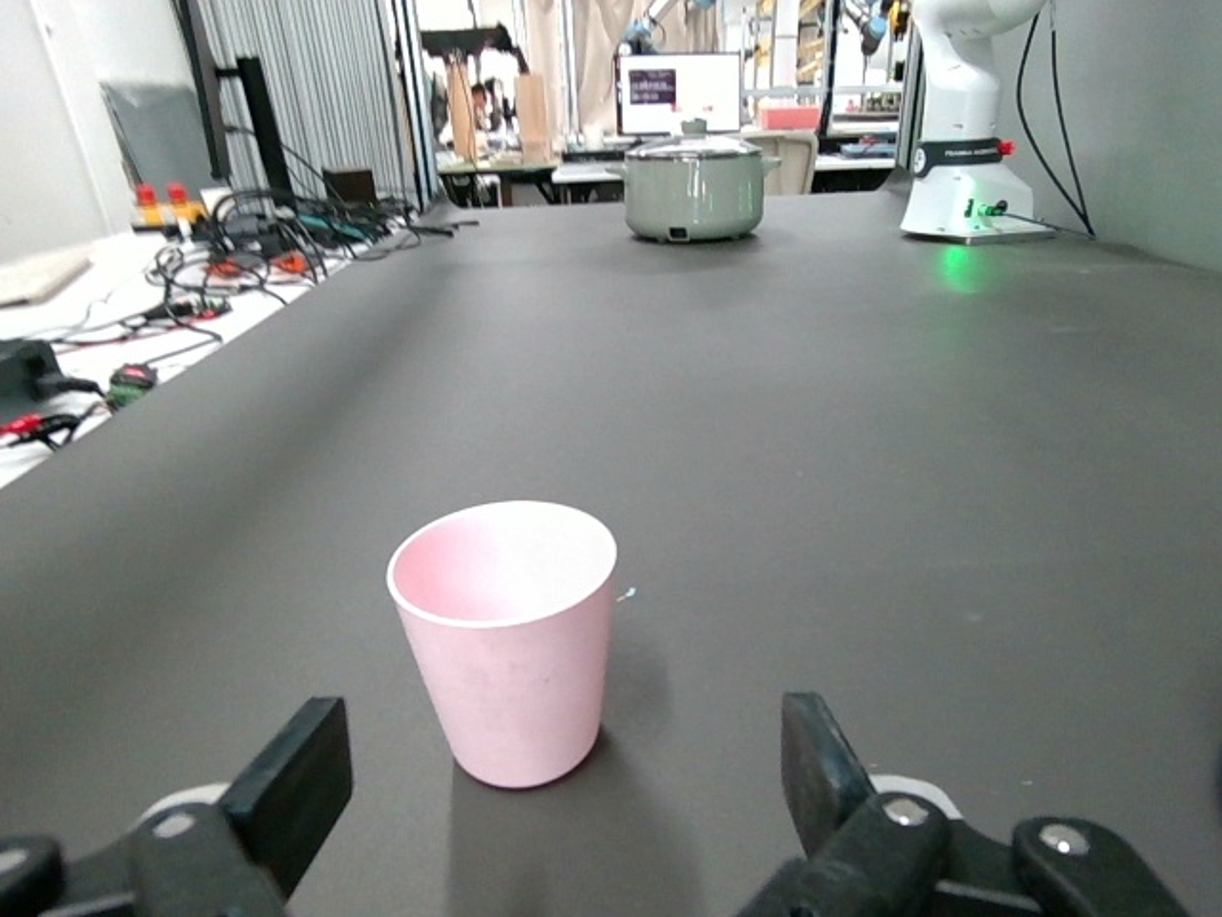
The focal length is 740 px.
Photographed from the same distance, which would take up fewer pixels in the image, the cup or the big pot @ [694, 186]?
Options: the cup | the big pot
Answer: the cup
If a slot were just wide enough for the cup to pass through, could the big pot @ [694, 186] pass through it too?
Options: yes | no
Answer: no
